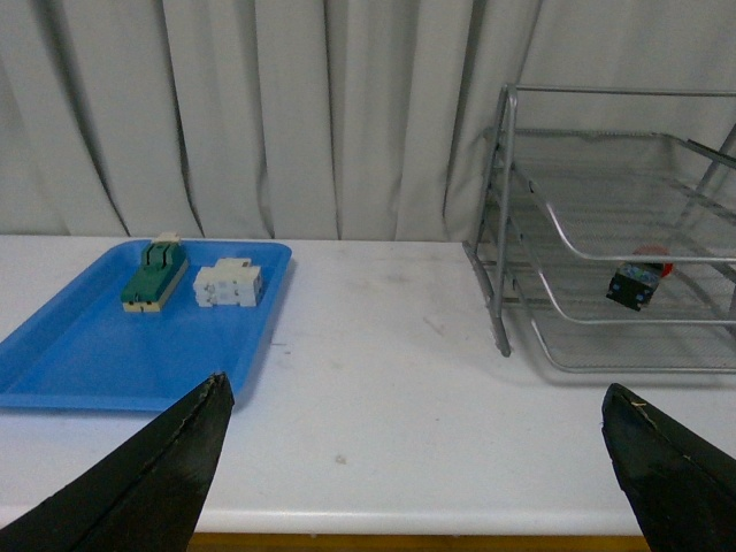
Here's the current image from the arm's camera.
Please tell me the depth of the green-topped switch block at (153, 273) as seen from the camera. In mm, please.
601 millimeters
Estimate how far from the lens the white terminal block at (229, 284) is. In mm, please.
577 millimeters
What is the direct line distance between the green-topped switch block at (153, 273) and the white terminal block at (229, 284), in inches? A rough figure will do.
4 inches
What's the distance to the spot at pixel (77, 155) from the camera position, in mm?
671 millimeters
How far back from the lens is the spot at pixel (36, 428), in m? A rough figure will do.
0.42 meters
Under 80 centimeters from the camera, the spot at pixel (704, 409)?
yes
